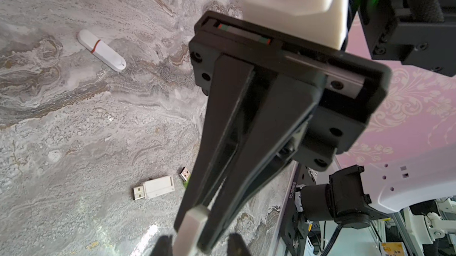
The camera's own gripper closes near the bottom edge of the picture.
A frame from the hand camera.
the bare plug at <155, 187> range from camera: 285 millimeters
